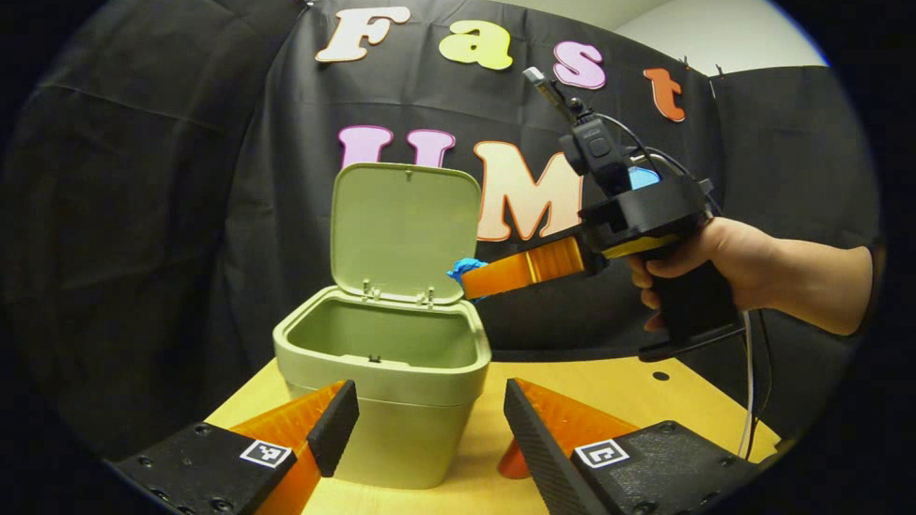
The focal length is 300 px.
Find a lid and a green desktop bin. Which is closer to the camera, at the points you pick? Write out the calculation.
Lid: pixel (403, 205), depth: about 36.4 cm
Green desktop bin: pixel (386, 332), depth: about 41.1 cm
Compare the depths: 36.4 < 41.1
Closer to the camera: lid
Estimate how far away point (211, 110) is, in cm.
53.2
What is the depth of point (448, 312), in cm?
38.9
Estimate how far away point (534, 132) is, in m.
0.733
